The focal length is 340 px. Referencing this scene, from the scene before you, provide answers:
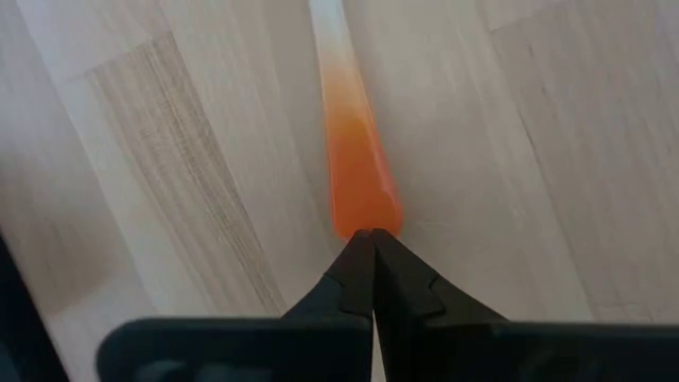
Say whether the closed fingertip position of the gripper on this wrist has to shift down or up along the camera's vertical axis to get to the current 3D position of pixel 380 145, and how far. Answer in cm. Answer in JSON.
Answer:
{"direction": "up", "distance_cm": 3.1}

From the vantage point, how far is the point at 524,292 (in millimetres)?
96

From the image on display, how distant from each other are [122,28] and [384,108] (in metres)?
0.081

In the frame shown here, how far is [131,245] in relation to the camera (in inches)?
4.35

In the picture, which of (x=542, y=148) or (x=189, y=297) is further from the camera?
(x=189, y=297)

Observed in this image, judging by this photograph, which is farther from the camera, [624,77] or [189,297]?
[189,297]

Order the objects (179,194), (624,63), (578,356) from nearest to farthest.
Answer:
(578,356) < (624,63) < (179,194)

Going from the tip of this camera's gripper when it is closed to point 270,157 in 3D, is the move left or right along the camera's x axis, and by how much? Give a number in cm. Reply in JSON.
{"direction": "left", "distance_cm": 3.1}

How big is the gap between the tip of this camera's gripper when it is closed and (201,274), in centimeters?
5.5

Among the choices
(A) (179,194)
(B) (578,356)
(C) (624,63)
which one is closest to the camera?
(B) (578,356)

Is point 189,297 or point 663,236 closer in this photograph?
point 663,236

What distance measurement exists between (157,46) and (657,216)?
0.146 metres

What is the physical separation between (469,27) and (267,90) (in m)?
0.057

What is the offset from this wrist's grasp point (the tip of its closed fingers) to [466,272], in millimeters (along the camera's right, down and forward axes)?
(26, 5, -12)

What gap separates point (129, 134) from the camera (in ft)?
0.345

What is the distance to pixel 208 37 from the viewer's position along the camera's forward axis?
0.098m

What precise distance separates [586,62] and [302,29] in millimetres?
74

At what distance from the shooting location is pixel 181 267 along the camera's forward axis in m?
0.110

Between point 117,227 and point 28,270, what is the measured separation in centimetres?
3.9

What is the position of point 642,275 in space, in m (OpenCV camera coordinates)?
(0.082, 0.023, 0.092)

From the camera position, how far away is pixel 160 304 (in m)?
0.113

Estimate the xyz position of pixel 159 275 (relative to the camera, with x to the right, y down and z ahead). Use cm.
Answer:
(-5.8, 2.7, 11.1)

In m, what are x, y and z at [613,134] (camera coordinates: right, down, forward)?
(0.071, -0.015, 0.088)

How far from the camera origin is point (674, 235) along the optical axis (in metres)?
0.090

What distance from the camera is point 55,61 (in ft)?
0.342

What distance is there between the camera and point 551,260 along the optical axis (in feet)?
0.309

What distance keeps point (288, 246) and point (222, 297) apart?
2.9 centimetres
